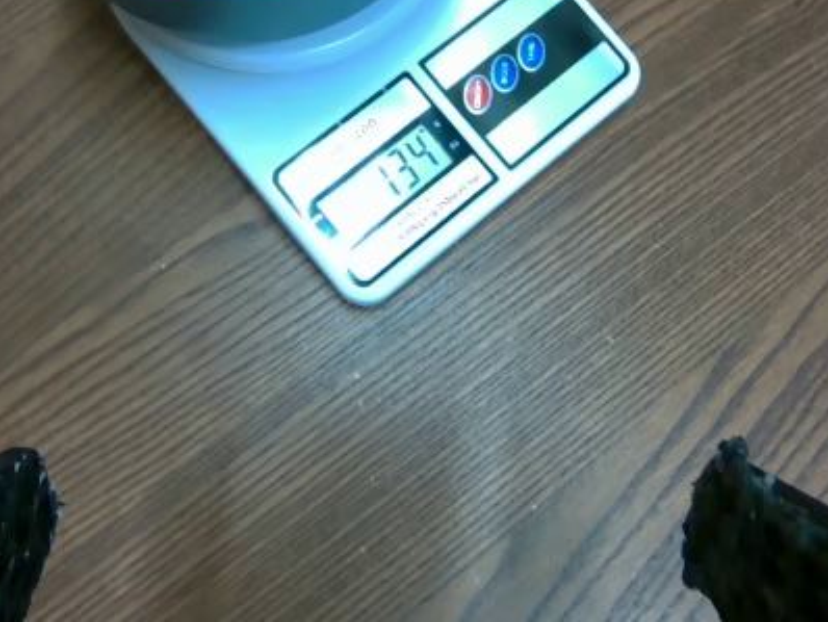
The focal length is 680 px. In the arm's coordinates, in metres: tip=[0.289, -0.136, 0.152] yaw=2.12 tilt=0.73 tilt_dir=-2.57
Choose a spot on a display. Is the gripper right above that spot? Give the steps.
Display: pixel (410, 163)
Where the gripper would land: (387, 457)
Error right in the image ≈ 0.007 m
Error up in the image ≈ 0.108 m
Image right, in the arm's axes = (cos(yaw), sin(yaw)) = (cos(2.12), sin(2.12)) = (-0.522, 0.853)
Image up, in the arm's axes = (-sin(yaw), cos(yaw)) = (-0.853, -0.522)
Move = error right × image right + error up × image up = 0.007 × (-0.522, 0.853) + 0.108 × (-0.853, -0.522) = (-0.096, -0.050) m
Goal = tip + move = (0.289, -0.136) + (-0.096, -0.050) = (0.193, -0.186) m
Length of the move = √((-0.096)² + (-0.050)²) = 0.108 m
Lined up (within 0.02 m)? 0.108 ≥ 0.02, so no
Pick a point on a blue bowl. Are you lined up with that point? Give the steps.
Blue bowl: pixel (263, 7)
Where the gripper would land: (387, 457)
Error right in the image ≈ -0.037 m
Error up in the image ≈ 0.128 m
Image right, in the arm's axes = (cos(yaw), sin(yaw)) = (cos(2.12), sin(2.12)) = (-0.522, 0.853)
Image up, in the arm's axes = (-sin(yaw), cos(yaw)) = (-0.853, -0.522)
Move = error right × image right + error up × image up = -0.037 × (-0.522, 0.853) + 0.128 × (-0.853, -0.522) = (-0.090, -0.098) m
Goal = tip + move = (0.289, -0.136) + (-0.090, -0.098) = (0.199, -0.234) m
Length of the move = √((-0.090)² + (-0.098)²) = 0.133 m
Lined up (within 0.02 m)? 0.133 ≥ 0.02, so no
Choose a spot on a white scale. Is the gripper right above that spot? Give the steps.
White scale: pixel (387, 119)
Where the gripper would land: (387, 457)
Error right in the image ≈ -0.001 m
Error up in the image ≈ 0.125 m
Image right, in the arm's axes = (cos(yaw), sin(yaw)) = (cos(2.12), sin(2.12)) = (-0.522, 0.853)
Image up, in the arm's axes = (-sin(yaw), cos(yaw)) = (-0.853, -0.522)
Move = error right × image right + error up × image up = -0.001 × (-0.522, 0.853) + 0.125 × (-0.853, -0.522) = (-0.106, -0.066) m
Goal = tip + move = (0.289, -0.136) + (-0.106, -0.066) = (0.183, -0.202) m
Length of the move = √((-0.106)² + (-0.066)²) = 0.125 m
Lined up (within 0.02 m)? 0.125 ≥ 0.02, so no
